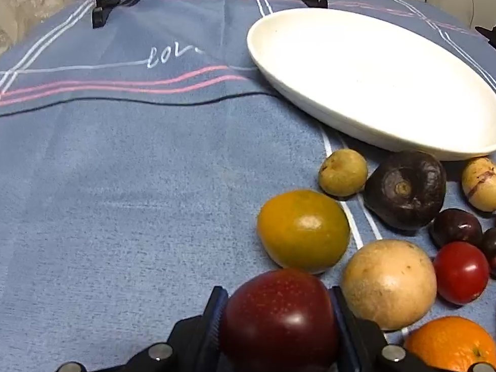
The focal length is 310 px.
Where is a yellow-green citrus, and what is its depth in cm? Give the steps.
Position in the image: (304, 230)
Endpoints: (257, 220), (349, 239)
Apparent size = √((349 − 257)² + (239 − 220)²) = 94 px
Real size ≈ 4.1 cm
Distance from the camera = focal length × real size ÷ apparent size = 310 × 4.1 ÷ 94 = 13.5 cm
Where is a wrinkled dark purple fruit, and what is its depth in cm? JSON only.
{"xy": [407, 191], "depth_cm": 15.8}
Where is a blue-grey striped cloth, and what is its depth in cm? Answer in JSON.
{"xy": [74, 207], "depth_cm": 15.0}
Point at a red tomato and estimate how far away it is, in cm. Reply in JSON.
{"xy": [461, 273], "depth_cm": 12.8}
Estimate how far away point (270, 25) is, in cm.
26.8
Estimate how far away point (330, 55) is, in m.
0.286
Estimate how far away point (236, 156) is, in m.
0.188
